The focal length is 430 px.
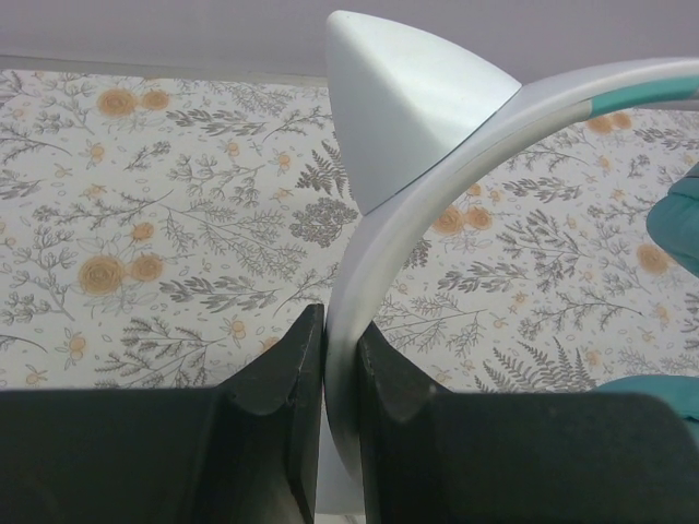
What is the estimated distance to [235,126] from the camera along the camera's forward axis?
48.5cm

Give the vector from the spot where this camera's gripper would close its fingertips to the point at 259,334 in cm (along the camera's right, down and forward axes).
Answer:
(-7.5, 4.7, 25.4)

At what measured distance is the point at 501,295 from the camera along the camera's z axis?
461 millimetres

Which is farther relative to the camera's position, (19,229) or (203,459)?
(19,229)

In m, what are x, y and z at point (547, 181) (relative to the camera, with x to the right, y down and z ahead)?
(0.257, -0.105, 0.530)

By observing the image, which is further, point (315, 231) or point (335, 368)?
point (315, 231)

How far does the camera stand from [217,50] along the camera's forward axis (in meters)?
0.508

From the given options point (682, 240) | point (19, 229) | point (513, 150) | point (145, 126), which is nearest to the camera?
point (513, 150)

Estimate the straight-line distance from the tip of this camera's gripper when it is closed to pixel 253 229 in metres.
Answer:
0.310

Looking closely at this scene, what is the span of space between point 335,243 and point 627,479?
42.4 centimetres

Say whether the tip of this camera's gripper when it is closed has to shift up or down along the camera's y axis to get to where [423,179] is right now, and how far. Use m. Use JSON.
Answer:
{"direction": "up", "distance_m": 0.038}

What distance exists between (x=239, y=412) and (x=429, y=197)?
0.234ft

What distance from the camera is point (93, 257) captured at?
40.5 centimetres

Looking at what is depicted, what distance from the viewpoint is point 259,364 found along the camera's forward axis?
0.093 meters

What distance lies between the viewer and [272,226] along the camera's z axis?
0.447m

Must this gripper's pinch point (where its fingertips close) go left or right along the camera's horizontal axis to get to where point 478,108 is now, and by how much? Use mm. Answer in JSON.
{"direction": "right", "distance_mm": 32}

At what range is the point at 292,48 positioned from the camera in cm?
51.3

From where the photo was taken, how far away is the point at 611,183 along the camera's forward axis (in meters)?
0.546

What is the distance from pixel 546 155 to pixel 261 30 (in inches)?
15.04

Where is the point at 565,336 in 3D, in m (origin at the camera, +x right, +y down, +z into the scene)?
(0.240, 0.076, 0.455)

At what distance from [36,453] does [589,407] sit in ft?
0.136

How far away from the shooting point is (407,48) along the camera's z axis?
0.331ft

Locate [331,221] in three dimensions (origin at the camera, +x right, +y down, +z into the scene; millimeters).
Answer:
(-10, -48, 460)

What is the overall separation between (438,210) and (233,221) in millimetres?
367

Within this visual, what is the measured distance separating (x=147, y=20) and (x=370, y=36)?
477 mm

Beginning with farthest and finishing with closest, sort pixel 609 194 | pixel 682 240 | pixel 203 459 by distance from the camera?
pixel 609 194, pixel 682 240, pixel 203 459

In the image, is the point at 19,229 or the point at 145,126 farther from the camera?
the point at 145,126
